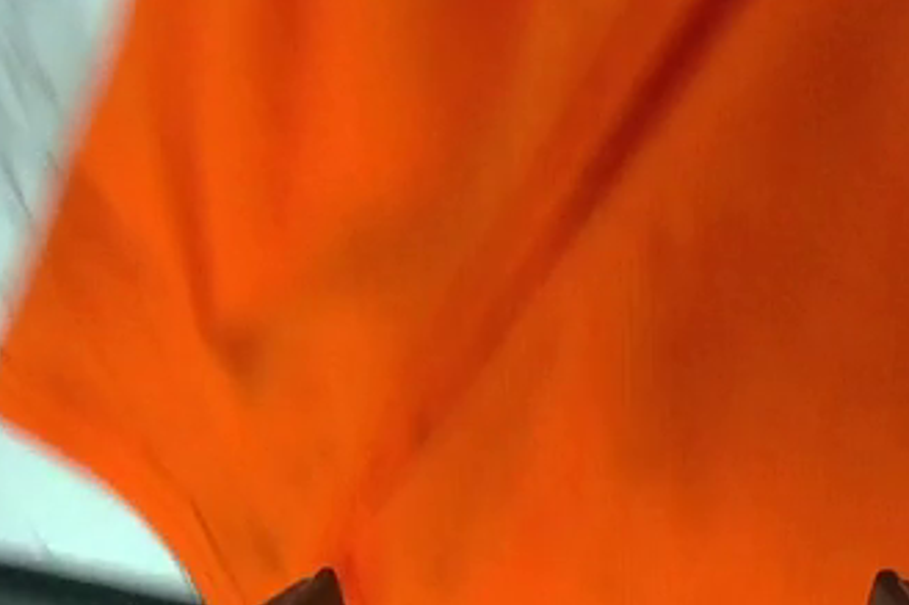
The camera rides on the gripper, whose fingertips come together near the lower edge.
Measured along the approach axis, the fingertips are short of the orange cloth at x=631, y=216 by 63 mm.
